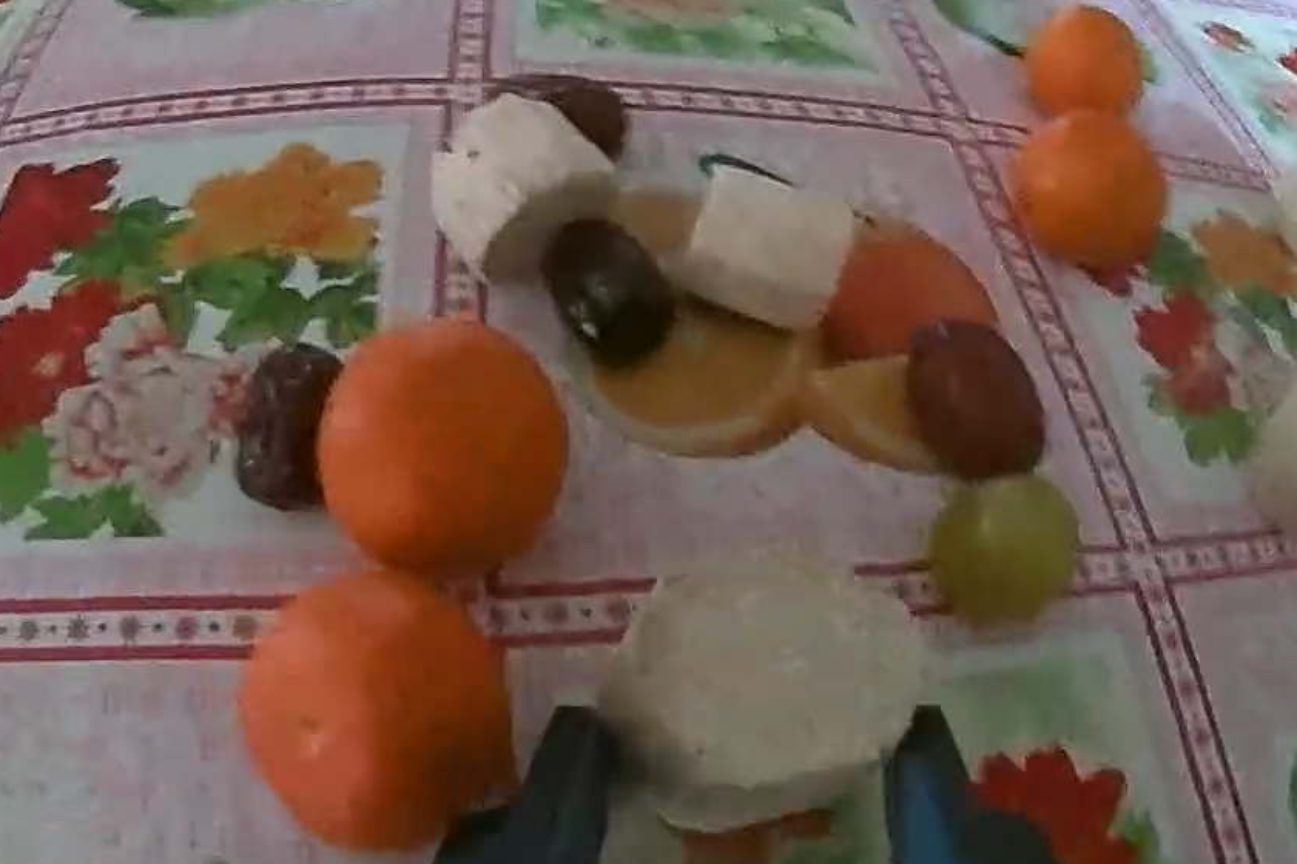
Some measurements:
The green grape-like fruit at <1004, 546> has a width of 25 mm.
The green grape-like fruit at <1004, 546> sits 140 mm from the camera.
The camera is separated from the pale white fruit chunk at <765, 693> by 110 mm.
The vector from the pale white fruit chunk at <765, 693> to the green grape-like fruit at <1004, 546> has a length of 50 mm.
